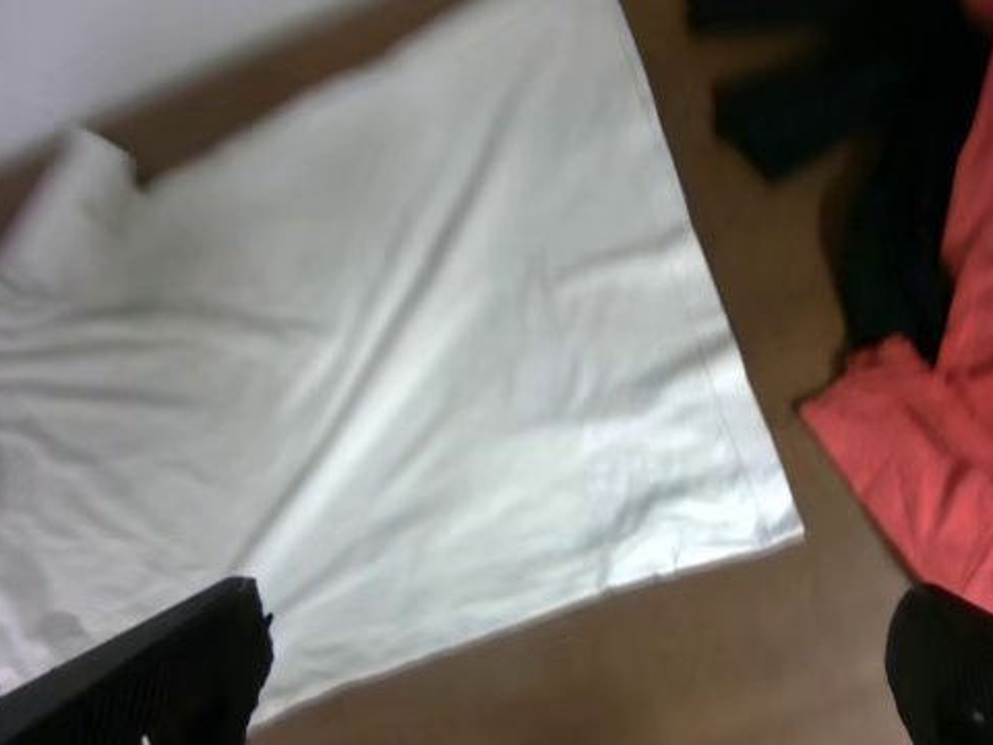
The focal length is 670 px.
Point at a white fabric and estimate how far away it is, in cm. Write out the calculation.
Location: (342, 371)
Opposite edges: (225, 145), (400, 665)
Apparent span = √((400 - 225)² + (665 - 145)²) = 549 px
True span ≈ 46.8 cm
Depth = focal length × true span / apparent span = 670 × 46.8 / 549 = 57.1 cm
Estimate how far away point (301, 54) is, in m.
0.602
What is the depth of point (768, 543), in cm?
45.8
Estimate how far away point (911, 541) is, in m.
0.431
